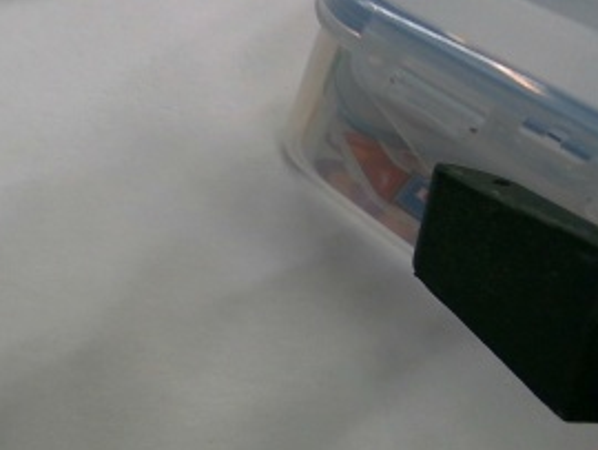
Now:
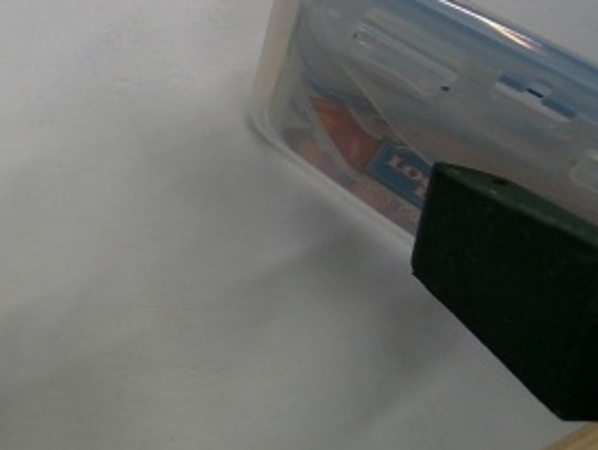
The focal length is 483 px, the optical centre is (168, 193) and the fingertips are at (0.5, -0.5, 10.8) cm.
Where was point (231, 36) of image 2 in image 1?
[269, 71]
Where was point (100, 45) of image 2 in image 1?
[144, 75]
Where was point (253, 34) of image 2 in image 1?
[287, 70]
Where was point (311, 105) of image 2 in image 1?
[344, 139]
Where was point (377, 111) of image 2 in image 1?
[408, 147]
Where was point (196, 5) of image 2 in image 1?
[235, 41]
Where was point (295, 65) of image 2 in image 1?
[331, 102]
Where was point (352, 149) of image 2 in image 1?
[382, 181]
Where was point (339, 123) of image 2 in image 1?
[371, 156]
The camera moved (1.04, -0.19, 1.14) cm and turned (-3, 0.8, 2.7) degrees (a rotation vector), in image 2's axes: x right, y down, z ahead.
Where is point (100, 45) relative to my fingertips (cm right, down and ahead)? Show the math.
In image 1: (144, 75)
Lens distortion: small
Without the rotation = (144, 75) rotated by (3, -0.8, -2.7) degrees = (131, 49)
Parallax in x = 131 - 100 = 31 px
Pixels from centre = 131 - 168 = -37 px
Depth = (focal length · move right - pixels from centre · move ahead) / parallax = (483 · 1.04 - (-37) · 1.14) / 31 = (502.32 - (-42.18)) / 31 = 544.5 / 31 = 17.6 cm
Right of the camera = (x - centre x) · depth / focal length = (100 - 168) · 17.6 / 483 = -2.5 cm
Down from the camera = (y - centre y) · depth / focal length = (45 - 193) · 17.6 / 483 = -5.4 cm
Offset = (right, down, depth) - fingertips = (-2.5, -5.4, 17.6) - (0.5, -0.5, 10.8) = (-3.0, -4.9, 6.8) cm
Between the fingers? no
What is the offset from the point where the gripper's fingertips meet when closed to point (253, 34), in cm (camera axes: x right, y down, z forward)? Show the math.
In image 1: (287, 70)
Lens distortion: small
Without the rotation = (287, 70) rotated by (3, -0.8, -2.7) degrees = (275, 38)
Parallax in x = 275 - 253 = 22 px
Pixels from centre = 275 - 168 = 107 px
Depth = (focal length · move right - pixels from centre · move ahead) / parallax = (483 · 1.04 - 107 · 1.14) / 22 = (502.32 - 121.98) / 22 = 380.34 / 22 = 17.3 cm
Right of the camera = (x - centre x) · depth / focal length = (253 - 168) · 17.3 / 483 = 3.0 cm
Down from the camera = (y - centre y) · depth / focal length = (34 - 193) · 17.3 / 483 = -5.7 cm
Offset = (right, down, depth) - fingertips = (3.0, -5.7, 17.3) - (0.5, -0.5, 10.8) = (2.5, -5.2, 6.5) cm
Between the fingers? no
